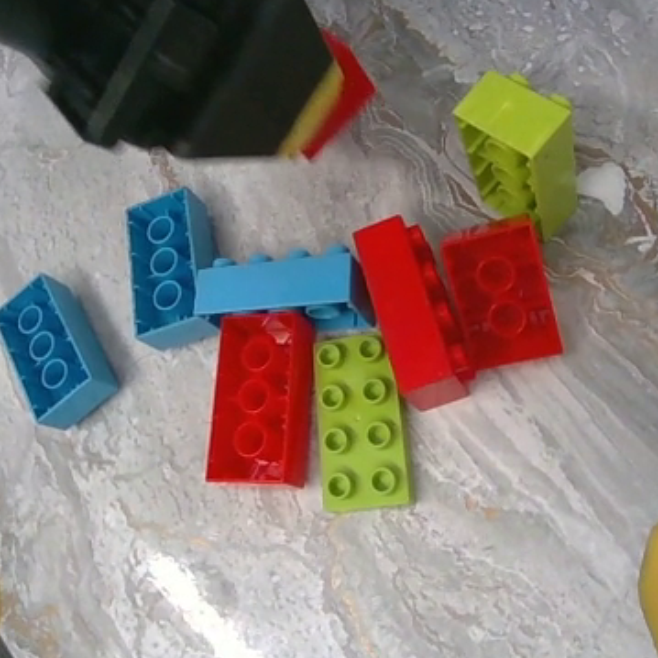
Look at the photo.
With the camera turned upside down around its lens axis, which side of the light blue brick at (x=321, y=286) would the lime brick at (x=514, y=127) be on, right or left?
left
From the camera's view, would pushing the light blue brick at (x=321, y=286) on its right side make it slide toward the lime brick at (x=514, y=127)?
no
